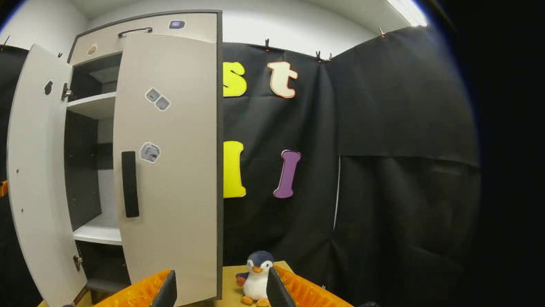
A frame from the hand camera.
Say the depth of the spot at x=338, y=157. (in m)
About 1.388m.

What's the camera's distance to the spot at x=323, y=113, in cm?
About 136.8cm.

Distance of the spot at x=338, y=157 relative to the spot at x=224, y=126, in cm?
About 77.8cm.

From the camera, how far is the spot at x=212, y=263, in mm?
About 469mm.

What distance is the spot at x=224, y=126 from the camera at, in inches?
About 44.0in.

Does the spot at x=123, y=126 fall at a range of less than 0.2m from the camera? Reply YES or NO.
NO.

